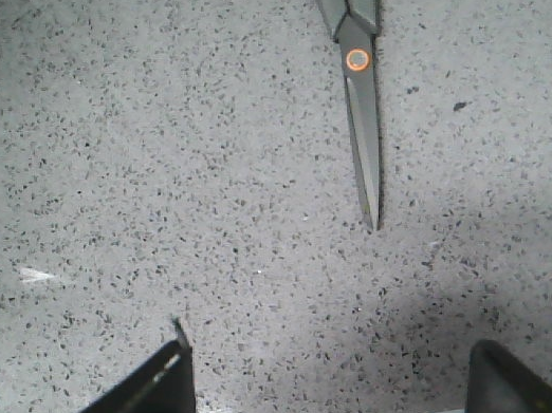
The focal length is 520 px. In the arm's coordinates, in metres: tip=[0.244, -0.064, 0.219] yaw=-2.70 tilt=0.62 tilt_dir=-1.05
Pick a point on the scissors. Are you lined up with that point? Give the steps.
Scissors: pixel (350, 15)
Where the gripper would land if it went straight down: (354, 375)
Error right in the image: about 0.006 m
Error up in the image: about 0.169 m
Image right, in the arm's axes = (cos(yaw), sin(yaw)) = (cos(-2.70), sin(-2.70)) = (-0.904, -0.427)
Image up, in the arm's axes = (-sin(yaw), cos(yaw)) = (0.427, -0.904)
Move = error right * image right + error up * image up = 0.006 * (-0.904, -0.427) + 0.169 * (0.427, -0.904) = (0.067, -0.155) m
New position = tip + move = (0.244, -0.064) + (0.067, -0.155) = (0.311, -0.219) m
Length of the move = sqrt(0.067^2 + (-0.155)^2) = 0.169 m
Lined up (within 0.02 m)? 0.169 >= 0.02, so no
